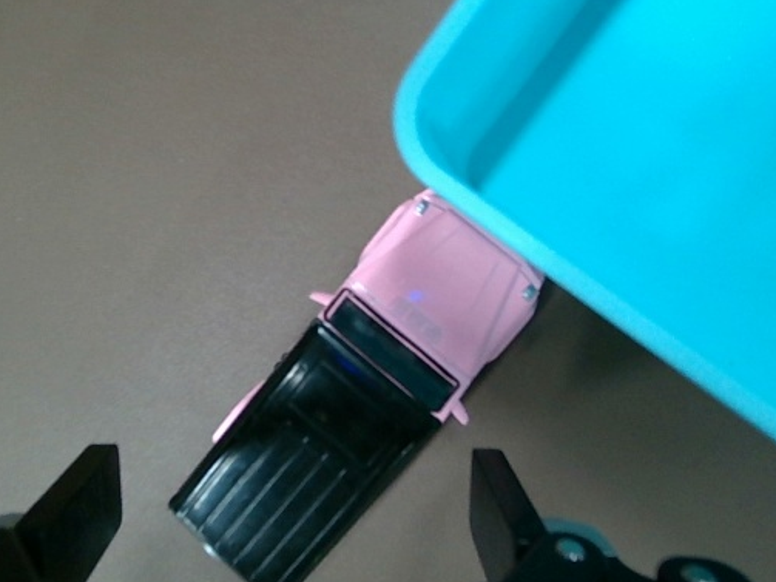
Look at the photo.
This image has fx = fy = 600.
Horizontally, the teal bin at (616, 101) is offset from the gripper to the right.
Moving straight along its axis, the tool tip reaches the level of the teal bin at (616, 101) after 2.7 centimeters.
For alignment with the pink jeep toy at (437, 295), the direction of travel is right.
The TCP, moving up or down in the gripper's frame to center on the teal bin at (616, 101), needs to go 10.0 centimeters up.
